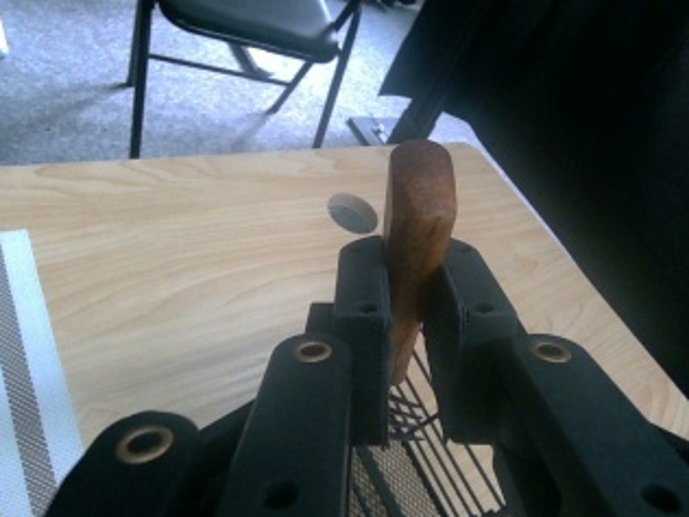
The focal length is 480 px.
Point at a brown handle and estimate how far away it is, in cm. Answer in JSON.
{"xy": [421, 184], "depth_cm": 8.5}
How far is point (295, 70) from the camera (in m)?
1.65
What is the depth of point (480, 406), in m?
0.08
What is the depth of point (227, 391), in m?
0.29
